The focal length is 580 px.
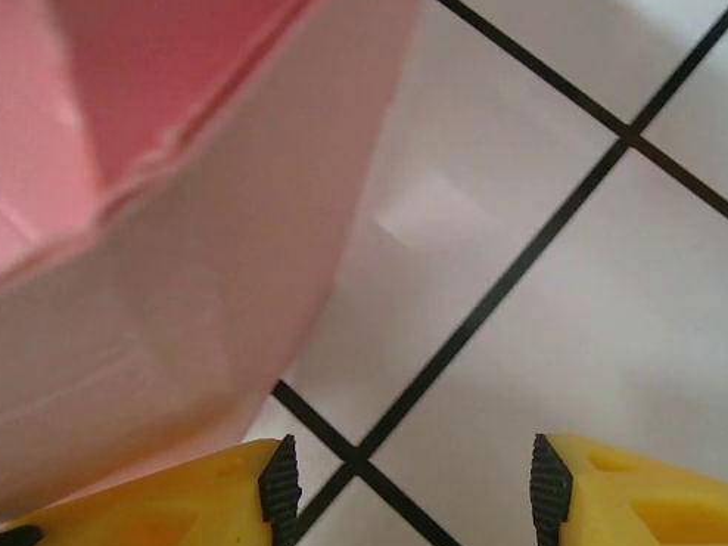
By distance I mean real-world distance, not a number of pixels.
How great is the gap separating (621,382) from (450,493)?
0.045 metres

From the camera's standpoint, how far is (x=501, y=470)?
12.4cm

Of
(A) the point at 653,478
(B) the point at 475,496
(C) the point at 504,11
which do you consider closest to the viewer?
(A) the point at 653,478

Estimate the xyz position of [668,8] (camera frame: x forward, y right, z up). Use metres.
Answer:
(0.145, 0.080, 0.069)

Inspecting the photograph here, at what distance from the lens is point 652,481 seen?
7.1 cm

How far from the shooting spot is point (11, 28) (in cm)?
14.3

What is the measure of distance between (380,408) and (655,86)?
4.10 inches

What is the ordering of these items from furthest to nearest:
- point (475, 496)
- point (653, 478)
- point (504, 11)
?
point (504, 11), point (475, 496), point (653, 478)

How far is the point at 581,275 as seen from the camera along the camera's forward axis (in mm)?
131

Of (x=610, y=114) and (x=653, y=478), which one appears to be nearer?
(x=653, y=478)

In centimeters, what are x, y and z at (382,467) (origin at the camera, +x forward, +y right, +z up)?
(12.5, 0.4, -4.1)

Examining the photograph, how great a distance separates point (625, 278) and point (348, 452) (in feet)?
0.242

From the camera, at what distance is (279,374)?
12.6 cm

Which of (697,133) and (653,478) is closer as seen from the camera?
(653,478)

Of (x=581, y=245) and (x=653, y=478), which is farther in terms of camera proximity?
(x=581, y=245)

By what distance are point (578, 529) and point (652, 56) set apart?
12.1 cm

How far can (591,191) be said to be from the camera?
0.136m

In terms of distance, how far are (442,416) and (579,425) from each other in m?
0.030

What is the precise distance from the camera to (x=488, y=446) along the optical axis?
0.125m

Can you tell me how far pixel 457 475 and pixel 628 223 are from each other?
0.229ft

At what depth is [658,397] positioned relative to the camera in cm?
12.5

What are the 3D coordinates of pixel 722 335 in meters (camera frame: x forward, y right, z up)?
(0.127, 0.081, -0.014)

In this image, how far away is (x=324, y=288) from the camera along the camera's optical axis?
12.8 centimetres
